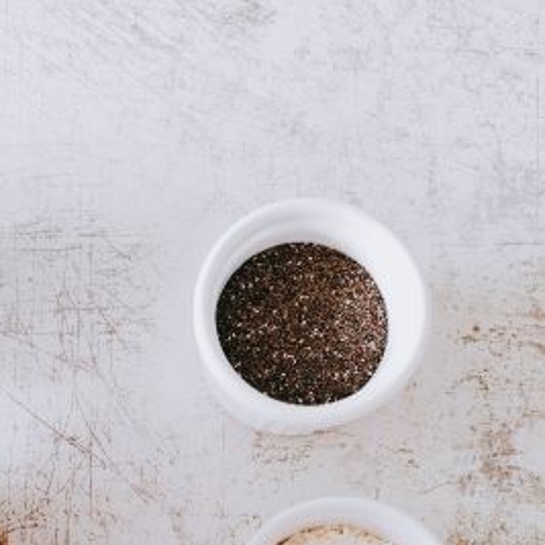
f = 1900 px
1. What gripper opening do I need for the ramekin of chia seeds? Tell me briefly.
Looks like 0.089 m.
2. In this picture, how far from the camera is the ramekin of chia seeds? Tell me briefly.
Approximately 0.706 m.
